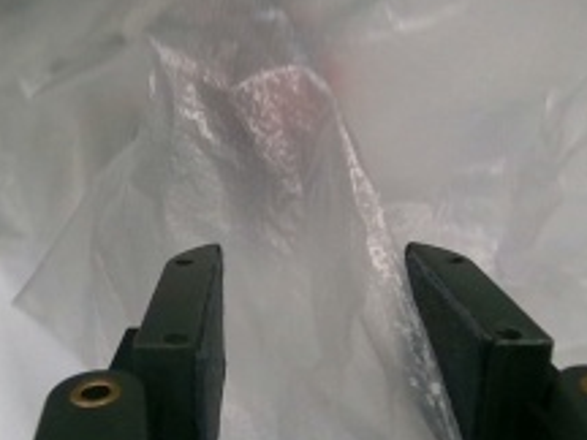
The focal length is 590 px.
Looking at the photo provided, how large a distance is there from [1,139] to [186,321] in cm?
24.2

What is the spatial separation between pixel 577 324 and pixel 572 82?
0.478 ft

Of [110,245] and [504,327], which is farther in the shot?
[110,245]

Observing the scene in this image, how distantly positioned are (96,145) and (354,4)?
6.63 inches

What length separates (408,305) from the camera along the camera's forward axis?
0.099m

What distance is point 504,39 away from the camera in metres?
0.332

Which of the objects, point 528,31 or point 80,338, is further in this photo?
point 528,31

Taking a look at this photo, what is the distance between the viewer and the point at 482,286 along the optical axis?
0.088 meters

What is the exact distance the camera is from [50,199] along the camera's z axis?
264 millimetres

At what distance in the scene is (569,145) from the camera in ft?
0.930

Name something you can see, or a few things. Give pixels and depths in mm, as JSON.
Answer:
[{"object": "bag", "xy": [504, 99], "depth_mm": 308}]

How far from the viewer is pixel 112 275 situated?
0.231 metres

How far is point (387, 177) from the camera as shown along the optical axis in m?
0.276

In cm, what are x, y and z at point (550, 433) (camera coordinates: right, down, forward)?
(3.0, 2.5, 6.9)

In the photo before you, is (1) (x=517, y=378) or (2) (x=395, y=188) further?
(2) (x=395, y=188)

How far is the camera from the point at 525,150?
28.4 centimetres

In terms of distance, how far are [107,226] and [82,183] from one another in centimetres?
3.5

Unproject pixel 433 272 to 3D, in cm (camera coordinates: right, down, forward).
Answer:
(2.2, 0.8, 9.3)
